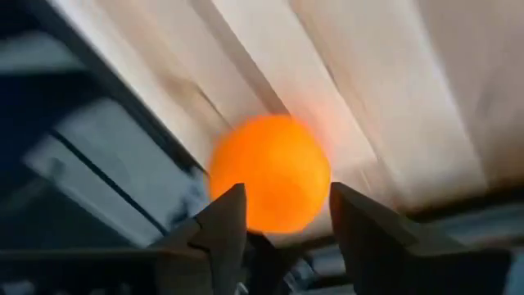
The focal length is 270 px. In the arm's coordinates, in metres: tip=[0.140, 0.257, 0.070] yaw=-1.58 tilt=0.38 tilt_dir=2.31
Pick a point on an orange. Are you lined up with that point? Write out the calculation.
Orange: pixel (268, 156)
Where the gripper would land: (318, 108)
Error right in the image ~ -0.022 m
Error up in the image ~ -0.014 m
Image right, in the arm's axes = (cos(yaw), sin(yaw)) = (cos(-1.58), sin(-1.58)) = (-0.009, -1.000)
Image up, in the arm's axes = (-sin(yaw), cos(yaw)) = (1.000, -0.009)
Move = error right * image right + error up * image up = -0.022 * (-0.009, -1.000) + (-0.014) * (1.000, -0.009) = (-0.014, 0.022) m
Target = tip + move = (0.140, 0.257) + (-0.014, 0.022) = (0.126, 0.279) m
Length of the move = sqrt((-0.014)**2 + 0.022**2) = 0.026 m
Lined up (within 0.02 m)? 0.026 >= 0.02, so no
